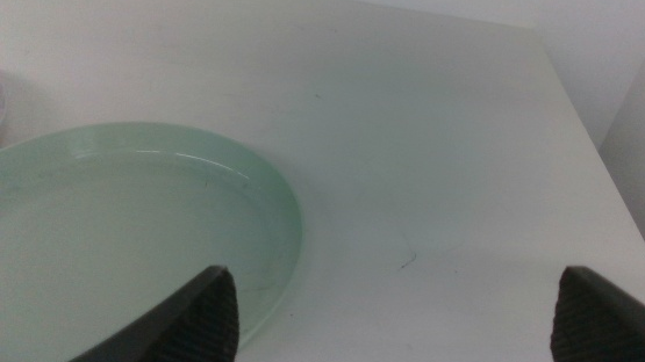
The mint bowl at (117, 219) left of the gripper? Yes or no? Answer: yes
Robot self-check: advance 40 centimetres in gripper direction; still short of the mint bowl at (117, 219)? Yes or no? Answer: no
